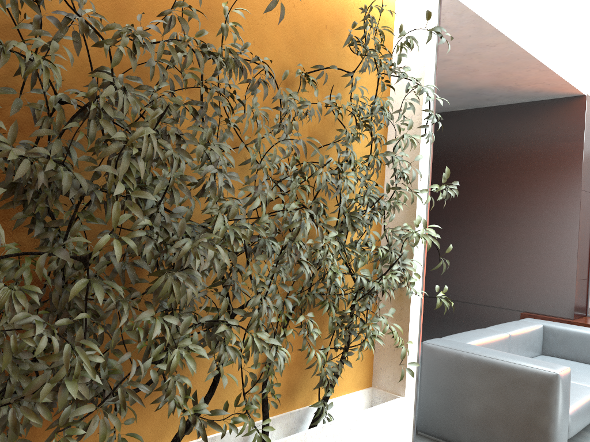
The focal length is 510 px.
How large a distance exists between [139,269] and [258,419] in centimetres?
107

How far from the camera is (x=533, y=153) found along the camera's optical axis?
5.78 metres

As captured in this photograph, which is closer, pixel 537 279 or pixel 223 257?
pixel 223 257

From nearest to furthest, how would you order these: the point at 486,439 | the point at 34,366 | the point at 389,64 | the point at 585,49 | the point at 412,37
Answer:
the point at 34,366 < the point at 389,64 < the point at 412,37 < the point at 486,439 < the point at 585,49

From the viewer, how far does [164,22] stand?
5.76 ft

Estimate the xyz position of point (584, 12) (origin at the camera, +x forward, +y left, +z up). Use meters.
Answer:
(5.31, -3.01, 2.17)

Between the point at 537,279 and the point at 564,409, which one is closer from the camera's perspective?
the point at 564,409

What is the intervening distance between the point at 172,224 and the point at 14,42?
0.75 metres

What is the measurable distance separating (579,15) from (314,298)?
448 centimetres

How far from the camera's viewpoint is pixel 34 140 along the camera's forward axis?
1820mm

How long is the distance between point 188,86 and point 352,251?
1.26 m

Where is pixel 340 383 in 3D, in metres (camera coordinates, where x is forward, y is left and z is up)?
(3.10, -0.28, -0.98)

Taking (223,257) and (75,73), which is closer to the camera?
(223,257)

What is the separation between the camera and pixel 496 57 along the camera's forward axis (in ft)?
14.7

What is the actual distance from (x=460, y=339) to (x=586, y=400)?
34.0 inches

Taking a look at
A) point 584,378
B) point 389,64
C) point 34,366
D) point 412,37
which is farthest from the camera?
point 584,378

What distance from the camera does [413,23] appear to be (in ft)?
10.6

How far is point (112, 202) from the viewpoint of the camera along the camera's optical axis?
5.72 feet

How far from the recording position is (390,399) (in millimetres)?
3201

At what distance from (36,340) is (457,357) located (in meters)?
2.75

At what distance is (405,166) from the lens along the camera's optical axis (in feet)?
10.6

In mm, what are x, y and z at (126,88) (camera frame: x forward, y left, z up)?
(1828, 603, 473)

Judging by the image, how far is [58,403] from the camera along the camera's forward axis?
140cm
